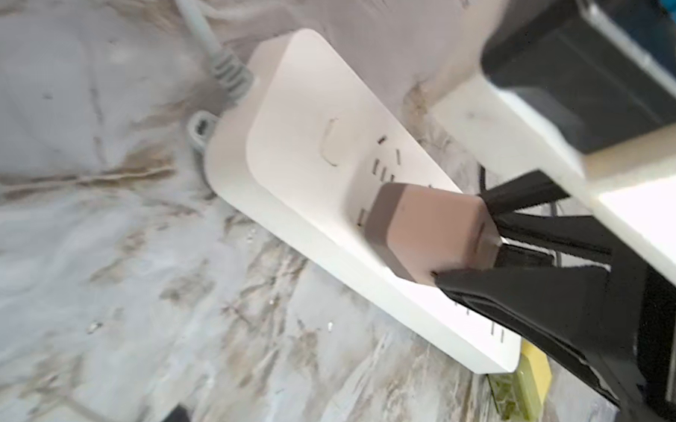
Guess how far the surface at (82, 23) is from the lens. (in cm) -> 17.6
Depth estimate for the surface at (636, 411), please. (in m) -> 0.086
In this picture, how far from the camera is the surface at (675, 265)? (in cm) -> 9.1
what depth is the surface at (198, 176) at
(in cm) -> 20.2
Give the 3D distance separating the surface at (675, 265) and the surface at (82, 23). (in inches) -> 7.3
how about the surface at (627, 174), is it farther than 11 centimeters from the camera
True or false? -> false
